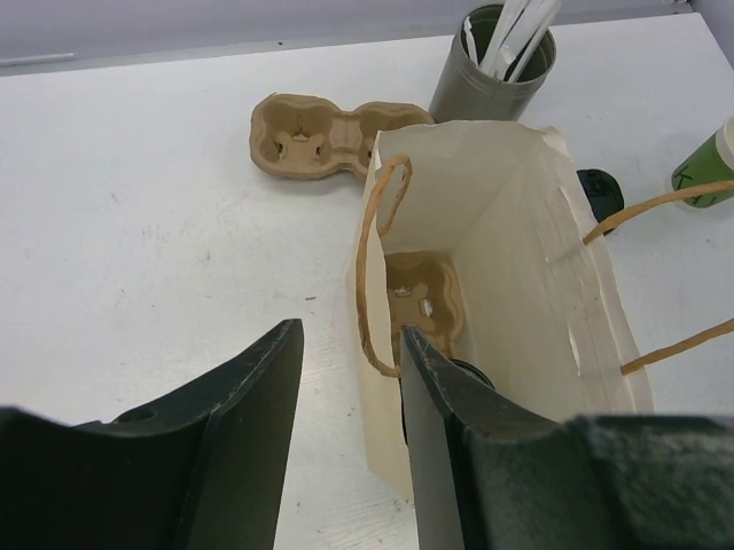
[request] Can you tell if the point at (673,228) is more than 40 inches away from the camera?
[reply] no
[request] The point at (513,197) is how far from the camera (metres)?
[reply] 0.33
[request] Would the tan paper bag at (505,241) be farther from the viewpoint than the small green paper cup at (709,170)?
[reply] no
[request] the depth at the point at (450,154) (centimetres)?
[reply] 29
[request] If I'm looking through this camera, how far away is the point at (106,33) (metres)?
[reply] 0.57
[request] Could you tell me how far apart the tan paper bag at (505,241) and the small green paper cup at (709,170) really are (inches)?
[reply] 14
